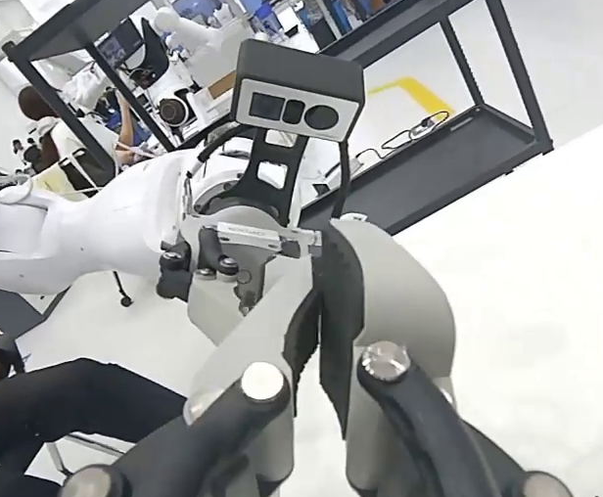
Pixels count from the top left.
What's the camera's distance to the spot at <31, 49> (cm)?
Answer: 87.7 centimeters.
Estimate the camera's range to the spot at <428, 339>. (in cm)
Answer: 8.9 centimeters.
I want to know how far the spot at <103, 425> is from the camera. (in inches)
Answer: 38.7 inches.
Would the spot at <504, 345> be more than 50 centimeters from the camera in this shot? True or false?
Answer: False.
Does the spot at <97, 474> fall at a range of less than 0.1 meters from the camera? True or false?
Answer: True.
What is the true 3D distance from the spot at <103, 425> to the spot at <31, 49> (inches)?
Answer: 29.4 inches.
